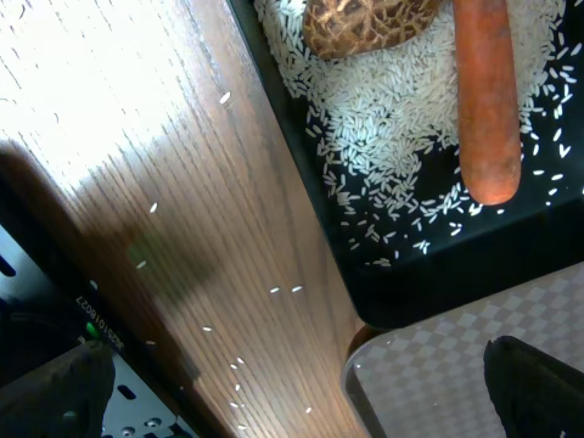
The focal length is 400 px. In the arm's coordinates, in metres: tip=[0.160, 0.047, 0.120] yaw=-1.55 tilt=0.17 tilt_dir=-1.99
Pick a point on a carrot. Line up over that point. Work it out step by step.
Carrot: pixel (489, 146)
Where the gripper would land: (260, 157)
Error right in the image: about 0.108 m
Error up in the image: about 0.013 m
Image right, in the arm's axes = (cos(yaw), sin(yaw)) = (cos(-1.55), sin(-1.55)) = (0.021, -1.000)
Image up, in the arm's axes = (-sin(yaw), cos(yaw)) = (1.000, 0.021)
Move = error right * image right + error up * image up = 0.108 * (0.021, -1.000) + 0.013 * (1.000, 0.021) = (0.015, -0.108) m
New position = tip + move = (0.160, 0.047) + (0.015, -0.108) = (0.175, -0.061) m
Distance to move = sqrt(0.015^2 + (-0.108)^2) = 0.109 m
Already lined up (within 0.02 m)? 0.109 >= 0.02, so no
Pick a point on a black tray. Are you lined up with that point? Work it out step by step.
Black tray: pixel (520, 243)
Where the gripper would land: (260, 157)
Error right in the image: about 0.158 m
Error up in the image: about -0.057 m
Image right, in the arm's axes = (cos(yaw), sin(yaw)) = (cos(-1.55), sin(-1.55)) = (0.021, -1.000)
Image up, in the arm's axes = (-sin(yaw), cos(yaw)) = (1.000, 0.021)
Move = error right * image right + error up * image up = 0.158 * (0.021, -1.000) + (-0.057) * (1.000, 0.021) = (-0.054, -0.159) m
New position = tip + move = (0.160, 0.047) + (-0.054, -0.159) = (0.106, -0.112) m
Distance to move = sqrt((-0.054)^2 + (-0.159)^2) = 0.168 m
Lined up (within 0.02 m)? 0.168 >= 0.02, so no
